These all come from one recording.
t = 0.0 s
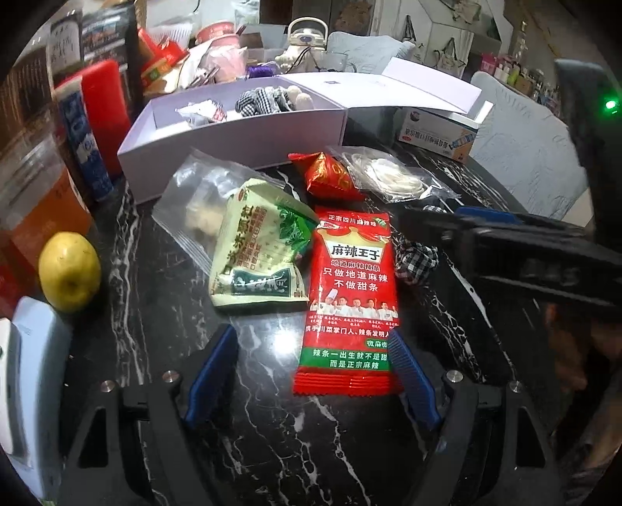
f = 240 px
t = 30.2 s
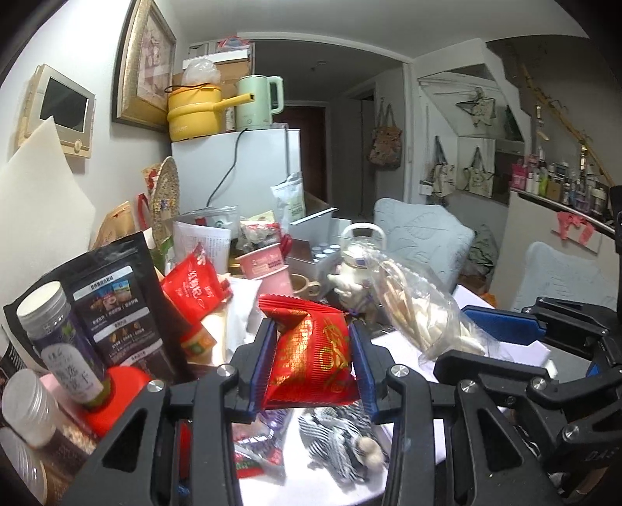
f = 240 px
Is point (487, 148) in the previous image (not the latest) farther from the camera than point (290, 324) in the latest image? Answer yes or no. yes
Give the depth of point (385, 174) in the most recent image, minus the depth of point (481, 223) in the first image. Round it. 84 inches
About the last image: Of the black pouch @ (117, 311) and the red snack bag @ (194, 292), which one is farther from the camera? the red snack bag
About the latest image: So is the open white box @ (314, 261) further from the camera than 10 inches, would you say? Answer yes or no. yes
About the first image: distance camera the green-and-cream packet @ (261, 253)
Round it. roughly 5 inches
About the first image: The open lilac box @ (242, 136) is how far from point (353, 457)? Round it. roughly 10 inches
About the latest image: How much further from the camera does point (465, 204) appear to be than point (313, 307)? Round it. roughly 71 inches
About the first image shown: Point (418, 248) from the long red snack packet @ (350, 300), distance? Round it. roughly 2 inches
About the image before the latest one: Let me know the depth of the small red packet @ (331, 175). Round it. roughly 7 inches
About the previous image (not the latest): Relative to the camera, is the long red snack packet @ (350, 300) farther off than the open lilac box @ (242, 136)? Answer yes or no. no
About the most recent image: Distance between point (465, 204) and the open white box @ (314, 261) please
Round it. roughly 83 inches
